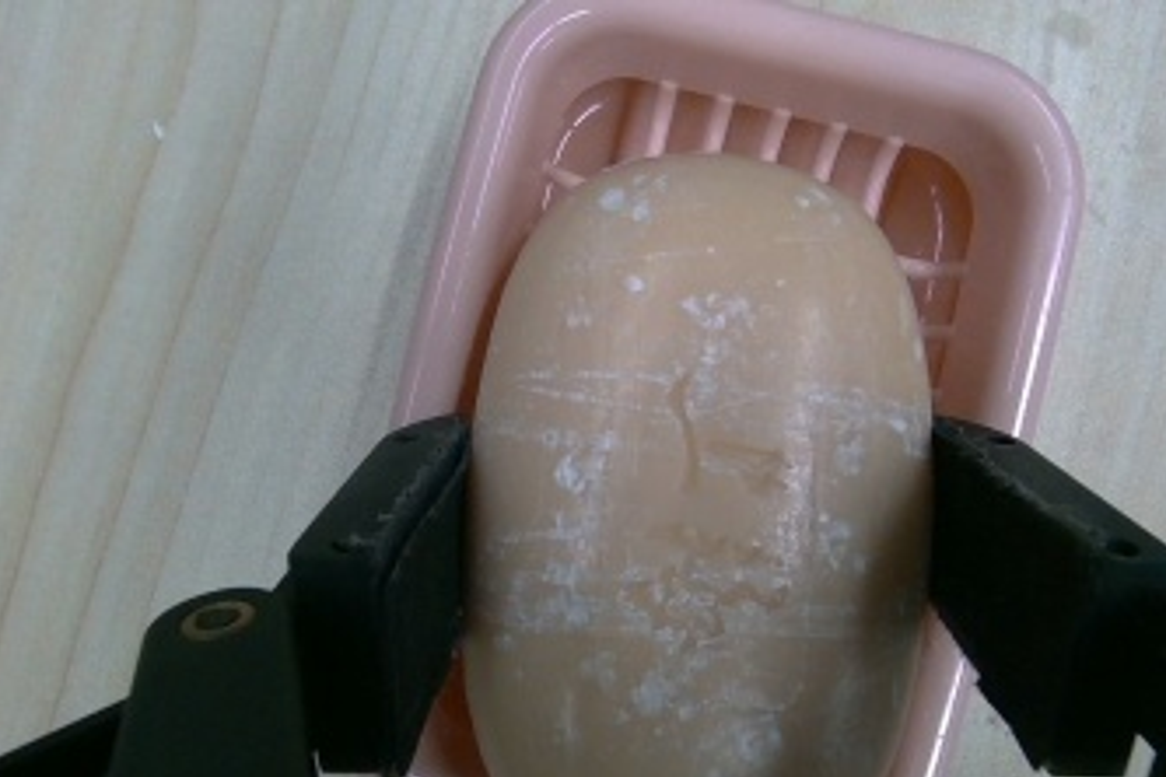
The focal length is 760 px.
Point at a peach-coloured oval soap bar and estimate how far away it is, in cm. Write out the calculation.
Pixel: (702, 477)
Edges: (470, 498), (926, 498)
Span in pixels = 926 - 470 = 456 px
Real span ≈ 5.1 cm
Distance = focal length · real span / span in pixels = 760 · 5.1 / 456 = 8.5 cm
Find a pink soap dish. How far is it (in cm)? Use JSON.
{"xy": [625, 78], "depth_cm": 12.4}
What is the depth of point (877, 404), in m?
0.083
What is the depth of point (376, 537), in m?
0.067
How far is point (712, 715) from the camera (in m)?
0.076
